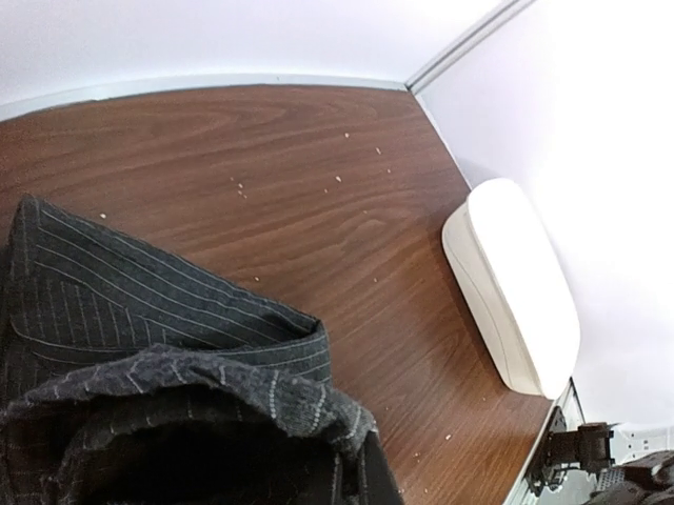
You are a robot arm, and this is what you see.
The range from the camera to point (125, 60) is 28.3 cm.
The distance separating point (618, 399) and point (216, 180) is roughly 90.7 cm.
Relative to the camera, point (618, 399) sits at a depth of 61.4 cm.
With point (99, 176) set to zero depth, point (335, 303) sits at 11.1 cm.
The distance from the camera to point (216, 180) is 33.5 cm.
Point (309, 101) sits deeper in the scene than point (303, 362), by 18.1 cm.
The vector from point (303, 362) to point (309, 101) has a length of 35.9 cm.
